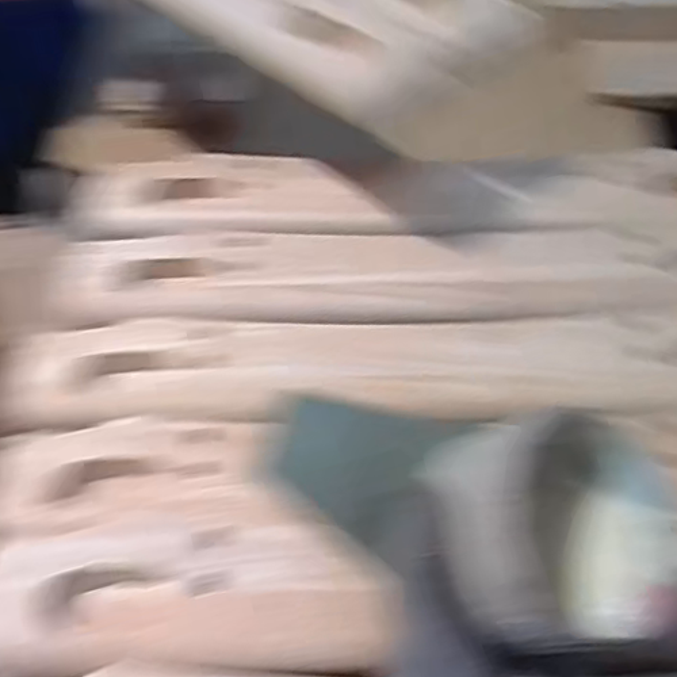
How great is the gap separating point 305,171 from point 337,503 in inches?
14.30

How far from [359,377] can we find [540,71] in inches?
23.23

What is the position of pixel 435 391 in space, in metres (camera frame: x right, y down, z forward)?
(0.058, 0.033, 0.446)

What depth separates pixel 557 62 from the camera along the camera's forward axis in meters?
0.884

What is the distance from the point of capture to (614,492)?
278mm

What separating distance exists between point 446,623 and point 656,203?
0.395 m

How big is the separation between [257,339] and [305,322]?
0.103 ft

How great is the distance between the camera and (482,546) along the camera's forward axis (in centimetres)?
24.1

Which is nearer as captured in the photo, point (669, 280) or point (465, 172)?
point (669, 280)

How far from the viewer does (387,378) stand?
44.8cm

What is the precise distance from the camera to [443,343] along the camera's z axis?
0.455 metres

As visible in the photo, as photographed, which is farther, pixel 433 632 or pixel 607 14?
pixel 607 14

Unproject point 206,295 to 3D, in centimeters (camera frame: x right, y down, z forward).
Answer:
(-8.5, -2.6, 50.9)

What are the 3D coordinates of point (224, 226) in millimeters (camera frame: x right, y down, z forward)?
(-78, -75, 541)

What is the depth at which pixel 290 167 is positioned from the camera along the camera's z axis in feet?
1.900

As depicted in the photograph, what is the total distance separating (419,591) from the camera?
0.244 metres

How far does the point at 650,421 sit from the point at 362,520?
0.802 ft

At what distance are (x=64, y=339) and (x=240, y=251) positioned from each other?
12.7 cm

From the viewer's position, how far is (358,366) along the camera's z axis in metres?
0.452

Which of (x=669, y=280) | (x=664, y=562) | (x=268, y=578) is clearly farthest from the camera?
(x=669, y=280)

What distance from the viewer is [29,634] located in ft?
1.161

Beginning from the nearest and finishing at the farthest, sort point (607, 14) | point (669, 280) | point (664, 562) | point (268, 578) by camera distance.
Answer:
point (664, 562) < point (268, 578) < point (669, 280) < point (607, 14)

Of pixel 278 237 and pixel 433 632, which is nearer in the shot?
pixel 433 632
